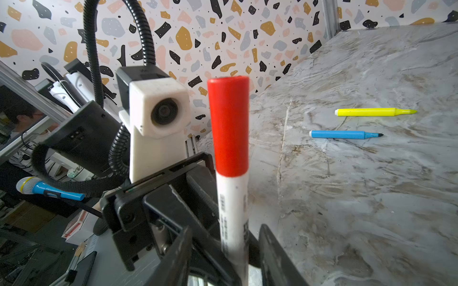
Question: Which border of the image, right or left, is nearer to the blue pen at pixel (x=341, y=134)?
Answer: Right.

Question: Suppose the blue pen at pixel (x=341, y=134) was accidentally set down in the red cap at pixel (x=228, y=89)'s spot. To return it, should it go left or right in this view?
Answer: Right.

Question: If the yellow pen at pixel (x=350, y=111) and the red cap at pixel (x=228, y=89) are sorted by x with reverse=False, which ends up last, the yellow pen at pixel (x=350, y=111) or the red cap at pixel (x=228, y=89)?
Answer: The yellow pen.

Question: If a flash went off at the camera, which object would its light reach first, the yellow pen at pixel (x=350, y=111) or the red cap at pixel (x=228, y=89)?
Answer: The red cap.

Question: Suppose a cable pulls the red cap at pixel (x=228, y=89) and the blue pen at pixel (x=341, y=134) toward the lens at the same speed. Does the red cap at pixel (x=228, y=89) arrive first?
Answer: Yes.

